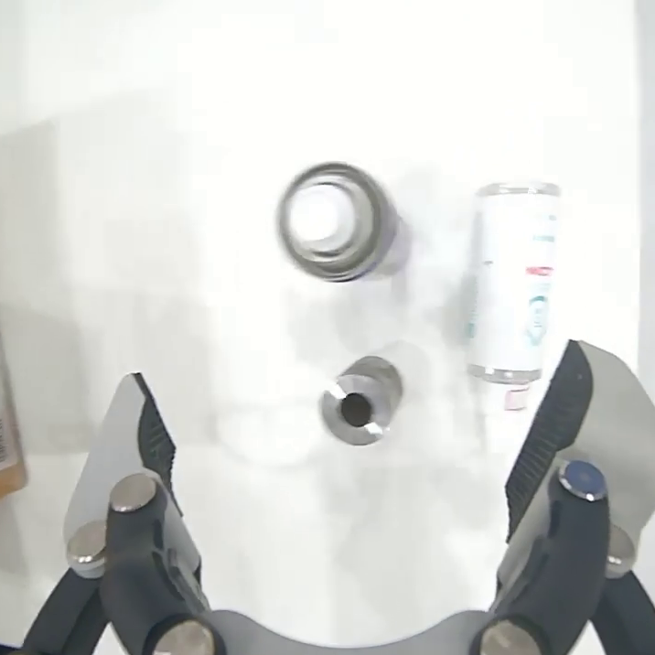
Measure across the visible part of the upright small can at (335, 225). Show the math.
Actual span ~ 4.3 cm
Edges: (310, 275), (363, 171)
Apparent span = sqrt((363 - 310)**2 + (275 - 171)**2) = 117 px
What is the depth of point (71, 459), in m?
0.323
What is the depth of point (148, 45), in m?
0.263
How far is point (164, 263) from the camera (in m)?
0.283
